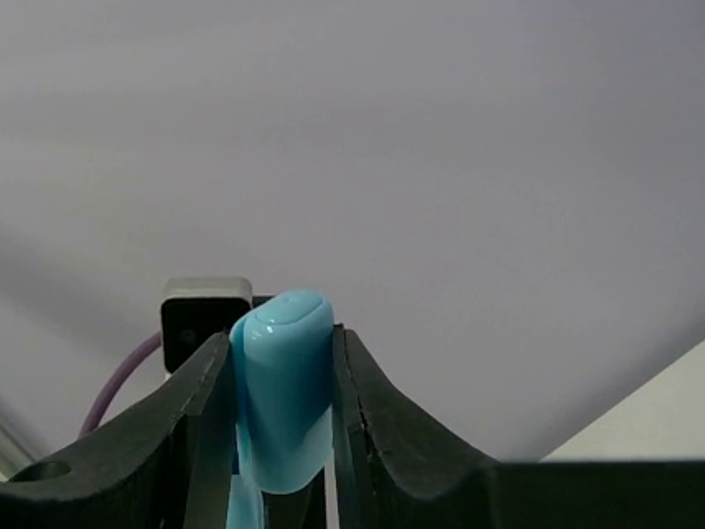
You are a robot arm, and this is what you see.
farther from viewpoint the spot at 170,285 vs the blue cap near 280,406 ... The spot at 170,285.
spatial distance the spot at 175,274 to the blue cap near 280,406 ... 56.4 cm.
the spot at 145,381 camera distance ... 67.0 cm.
